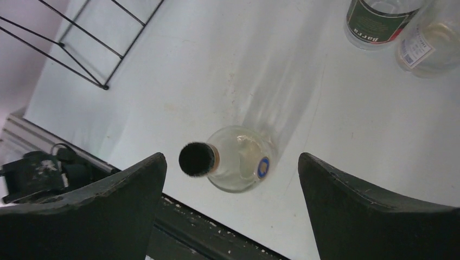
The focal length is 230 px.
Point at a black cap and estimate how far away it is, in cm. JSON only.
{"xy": [197, 156], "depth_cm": 18.6}
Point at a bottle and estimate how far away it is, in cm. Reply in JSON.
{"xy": [428, 46], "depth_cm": 29.5}
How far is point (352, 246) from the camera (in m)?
0.08
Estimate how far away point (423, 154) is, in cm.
35.6
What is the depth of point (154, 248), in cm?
45.4
